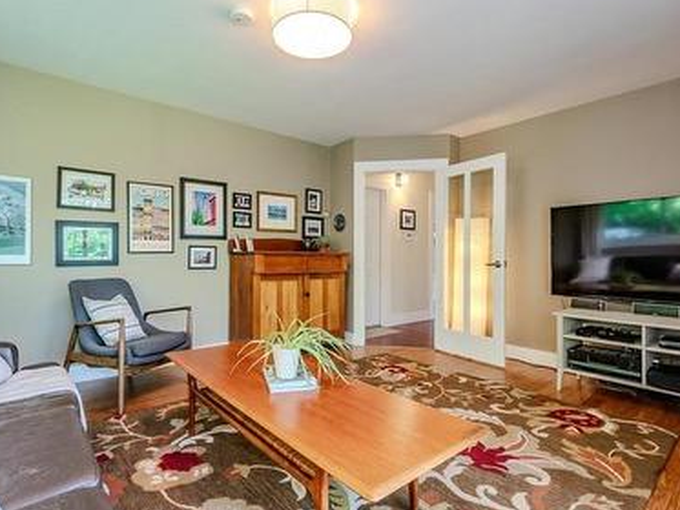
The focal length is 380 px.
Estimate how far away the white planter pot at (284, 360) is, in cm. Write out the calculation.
Endpoints: (281, 345), (281, 380)
Physical span ≈ 15.4 cm
Span in pixels = 380 - 345 = 35 px
Depth = focal length * physical span / span in pixels = 380 * 15.4 / 35 = 167.2 cm
